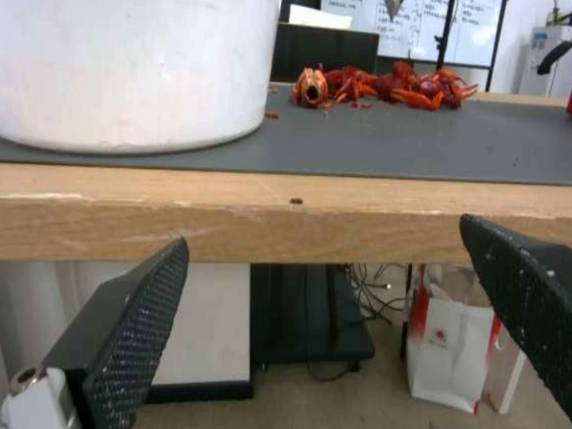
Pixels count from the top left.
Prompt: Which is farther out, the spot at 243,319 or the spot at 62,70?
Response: The spot at 243,319 sits farther back.

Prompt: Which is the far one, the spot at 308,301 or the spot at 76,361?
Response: The spot at 308,301 is further.

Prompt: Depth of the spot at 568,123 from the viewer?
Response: About 0.413 m.

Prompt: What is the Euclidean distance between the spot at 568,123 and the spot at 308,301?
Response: 0.857 m or so.

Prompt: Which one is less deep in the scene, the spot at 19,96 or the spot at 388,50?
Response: Should be the spot at 19,96.

